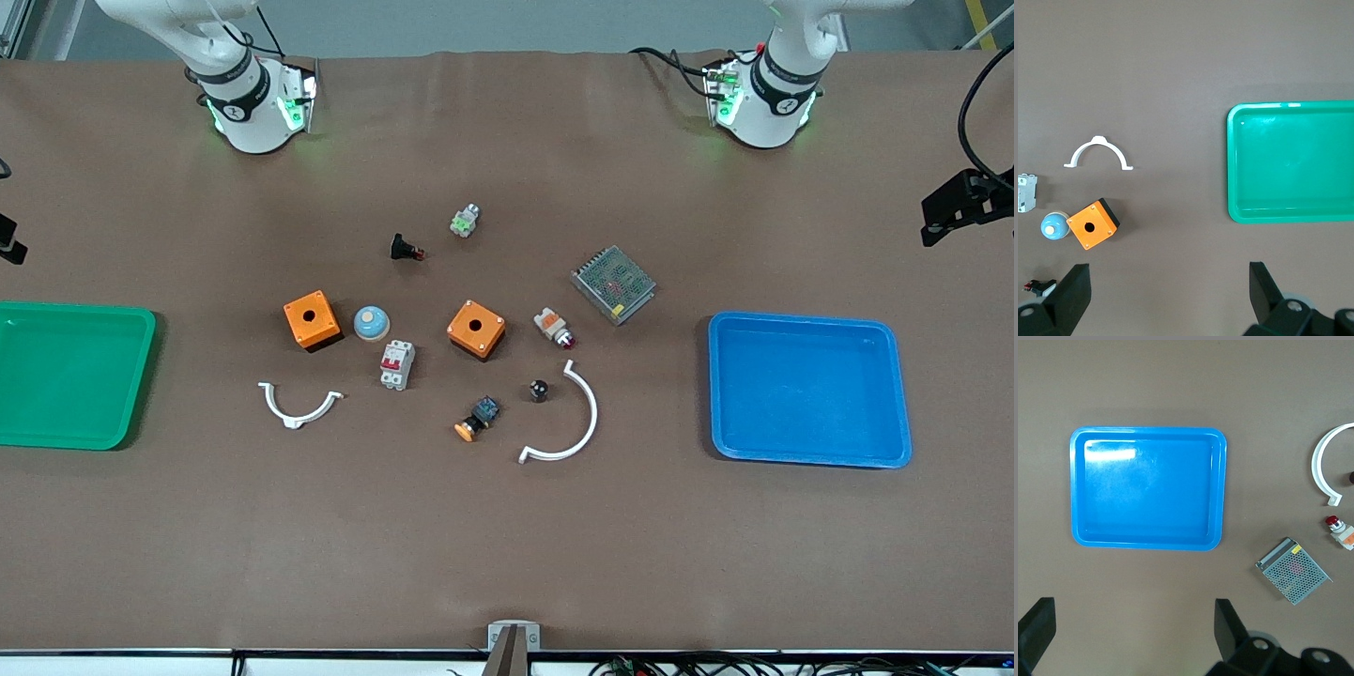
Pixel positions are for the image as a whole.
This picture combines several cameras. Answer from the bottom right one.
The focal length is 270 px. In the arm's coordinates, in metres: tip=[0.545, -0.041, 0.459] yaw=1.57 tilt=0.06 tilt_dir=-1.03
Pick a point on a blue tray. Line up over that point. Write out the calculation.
Blue tray: at (1148, 542)
Spot straight below the gripper: (1157, 514)
Gap right in the image ≈ -0.022 m
Gap up in the image ≈ -0.061 m
Image right, in the arm's axes = (cos(yaw), sin(yaw)) = (cos(1.57), sin(1.57)) = (0.001, 1.000)
Image up, in the arm's axes = (-sin(yaw), cos(yaw)) = (-1.000, 0.001)
Move = gap right · image right + gap up · image up = -0.022 · (0.001, 1.000) + (-0.061) · (-1.000, 0.001) = (0.061, -0.022) m
Goal = tip + move = (0.545, -0.041) + (0.061, -0.022) = (0.606, -0.063) m
Length of the move = √(0.061² + (-0.022)²) = 0.065 m
Already lined up (within 0.02 m)? 0.065 ≥ 0.02, so no
